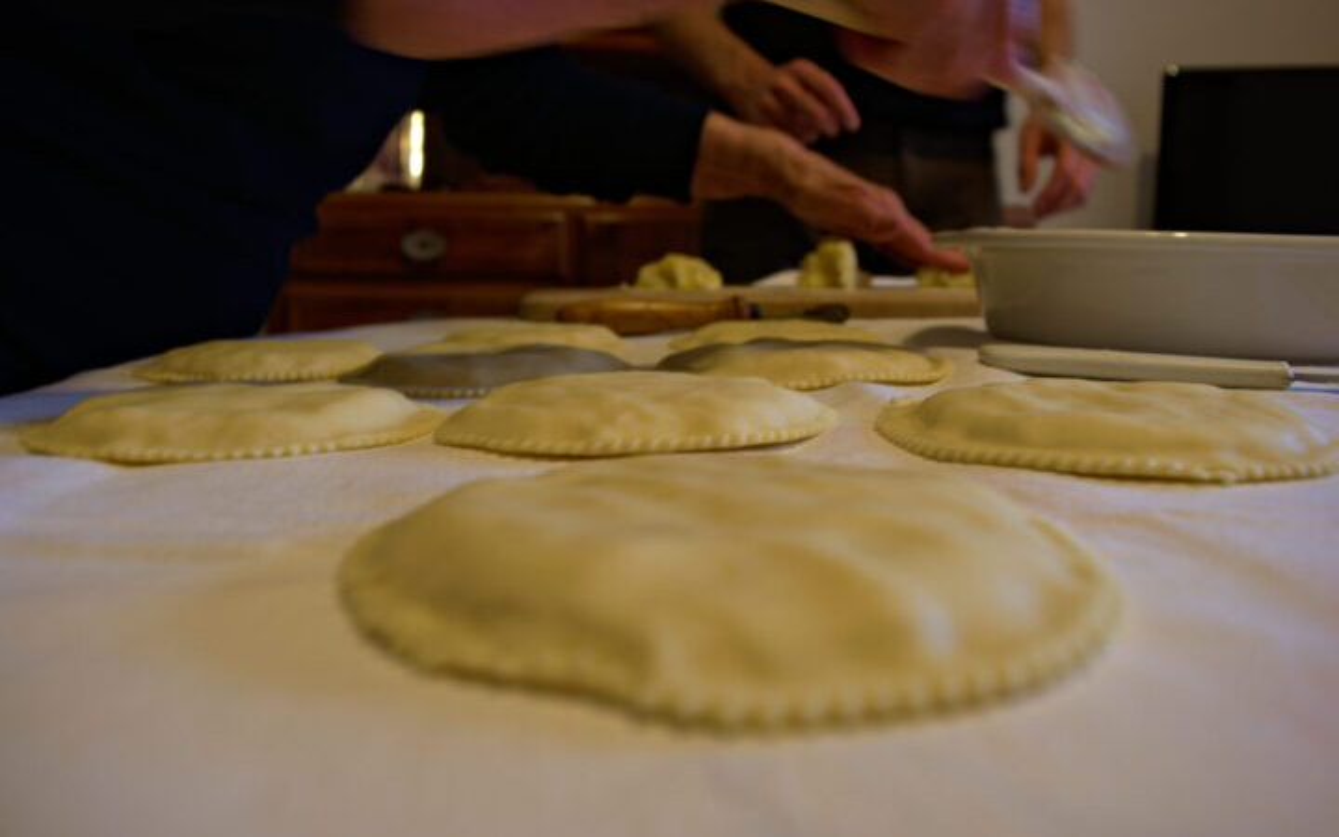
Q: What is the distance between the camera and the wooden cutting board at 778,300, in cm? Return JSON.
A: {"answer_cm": 87.8}
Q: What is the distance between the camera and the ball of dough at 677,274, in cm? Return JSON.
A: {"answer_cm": 100.4}
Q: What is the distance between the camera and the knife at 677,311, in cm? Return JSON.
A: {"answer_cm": 87.1}
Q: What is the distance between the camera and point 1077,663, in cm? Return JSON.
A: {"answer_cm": 41.5}
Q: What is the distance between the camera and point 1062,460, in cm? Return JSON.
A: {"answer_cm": 53.4}
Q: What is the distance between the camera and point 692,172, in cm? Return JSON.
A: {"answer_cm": 96.3}
